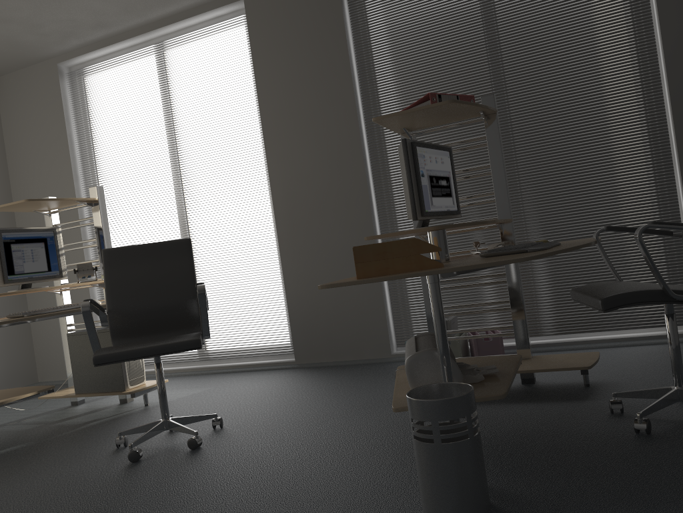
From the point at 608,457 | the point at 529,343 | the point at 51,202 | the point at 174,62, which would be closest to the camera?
the point at 608,457

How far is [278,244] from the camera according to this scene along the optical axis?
15.5ft

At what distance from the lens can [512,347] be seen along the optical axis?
13.2ft

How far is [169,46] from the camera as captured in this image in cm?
501

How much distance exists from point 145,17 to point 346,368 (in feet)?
10.7

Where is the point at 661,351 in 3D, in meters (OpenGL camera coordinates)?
(1.89, -0.56, -3.49)

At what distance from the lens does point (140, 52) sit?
516cm

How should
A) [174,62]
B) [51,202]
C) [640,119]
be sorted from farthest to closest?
1. [174,62]
2. [51,202]
3. [640,119]

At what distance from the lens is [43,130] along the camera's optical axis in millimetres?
5519

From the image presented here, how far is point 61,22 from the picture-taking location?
4742 millimetres

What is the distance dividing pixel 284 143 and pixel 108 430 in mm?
2389

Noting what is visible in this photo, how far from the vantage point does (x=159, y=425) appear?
298cm

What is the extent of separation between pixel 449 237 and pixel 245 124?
1893 millimetres

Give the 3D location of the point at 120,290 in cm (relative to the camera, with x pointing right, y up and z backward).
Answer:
(-120, -19, -320)

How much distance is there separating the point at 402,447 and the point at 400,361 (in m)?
1.86

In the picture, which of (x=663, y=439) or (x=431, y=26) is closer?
(x=663, y=439)

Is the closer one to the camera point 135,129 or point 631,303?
point 631,303

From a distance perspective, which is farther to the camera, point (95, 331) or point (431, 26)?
point (431, 26)

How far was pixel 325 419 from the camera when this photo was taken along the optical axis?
3.05m

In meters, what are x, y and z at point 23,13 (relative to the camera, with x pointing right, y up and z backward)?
(-2.42, 1.85, -4.50)

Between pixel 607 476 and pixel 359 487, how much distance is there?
82 centimetres

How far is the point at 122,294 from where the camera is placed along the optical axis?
319cm

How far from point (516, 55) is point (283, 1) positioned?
71.6 inches
